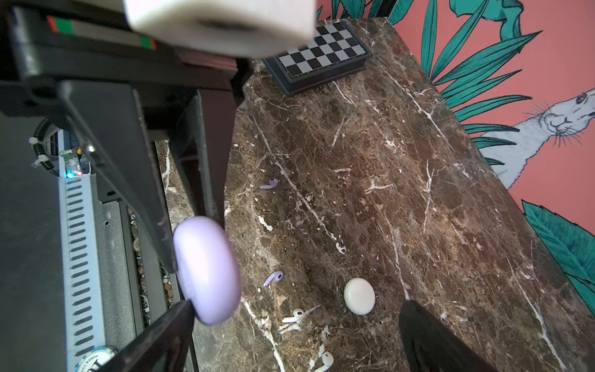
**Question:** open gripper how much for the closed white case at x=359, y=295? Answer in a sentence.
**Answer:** To fit around the closed white case at x=359, y=295, the fingers should spread 0.051 meters.

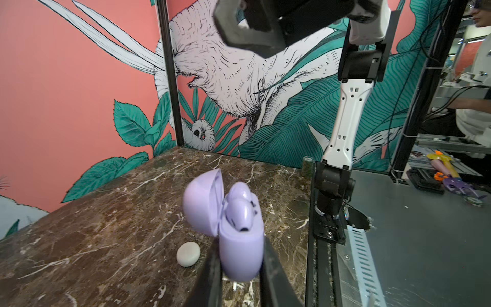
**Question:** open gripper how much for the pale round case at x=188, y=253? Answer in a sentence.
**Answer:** To fit around the pale round case at x=188, y=253, the fingers should spread 0.052 meters.

